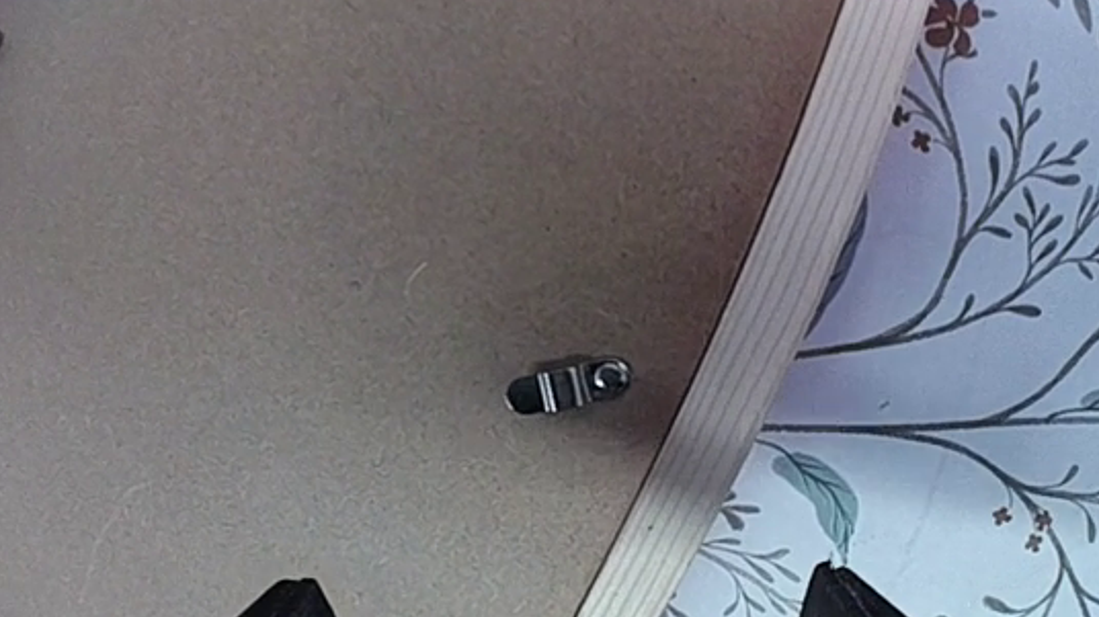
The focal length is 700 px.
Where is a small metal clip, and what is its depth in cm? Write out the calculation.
Pixel: (564, 386)
Edge pixels: (506, 399), (630, 369)
Size in the image = sqrt((630 - 506)^2 + (399 - 369)^2) = 128 px
Real size ≈ 2.5 cm
Depth = focal length * real size / size in the image = 700 * 2.5 / 128 = 13.7 cm
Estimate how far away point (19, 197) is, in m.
0.197
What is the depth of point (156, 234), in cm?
17.0
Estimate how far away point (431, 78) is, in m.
0.143
